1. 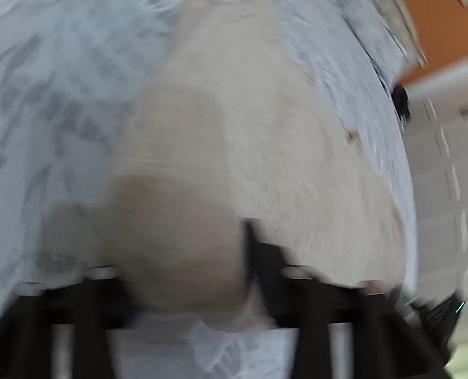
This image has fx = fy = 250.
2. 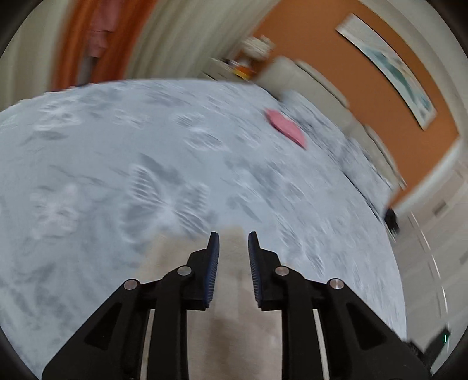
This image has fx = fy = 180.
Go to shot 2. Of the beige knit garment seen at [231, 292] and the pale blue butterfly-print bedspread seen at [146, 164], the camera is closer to the beige knit garment.
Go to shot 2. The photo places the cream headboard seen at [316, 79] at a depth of 1.28 m.
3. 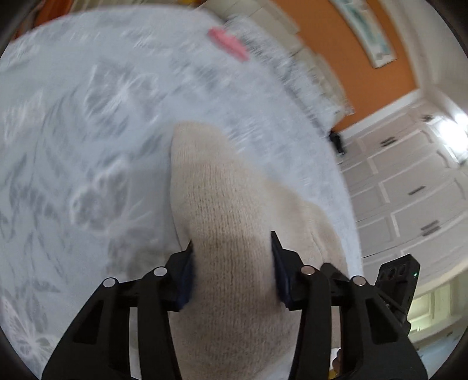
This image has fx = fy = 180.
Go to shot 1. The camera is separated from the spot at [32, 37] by 0.08 m.
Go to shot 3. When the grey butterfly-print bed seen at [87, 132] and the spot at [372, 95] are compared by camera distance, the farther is the spot at [372, 95].
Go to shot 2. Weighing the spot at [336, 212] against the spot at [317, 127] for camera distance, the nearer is the spot at [336, 212].
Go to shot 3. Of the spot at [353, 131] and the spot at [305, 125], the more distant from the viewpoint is the spot at [353, 131].
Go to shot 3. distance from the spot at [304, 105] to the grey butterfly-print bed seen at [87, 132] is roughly 1.43 m
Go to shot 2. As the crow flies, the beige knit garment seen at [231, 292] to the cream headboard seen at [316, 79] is 1.74 m.
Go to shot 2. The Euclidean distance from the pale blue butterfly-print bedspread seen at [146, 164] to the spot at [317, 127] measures 1.23 m.
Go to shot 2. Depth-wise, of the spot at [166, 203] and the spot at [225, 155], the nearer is the spot at [166, 203].
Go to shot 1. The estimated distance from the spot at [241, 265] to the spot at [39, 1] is 0.18 m.
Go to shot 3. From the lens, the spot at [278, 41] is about 1.13 m away.
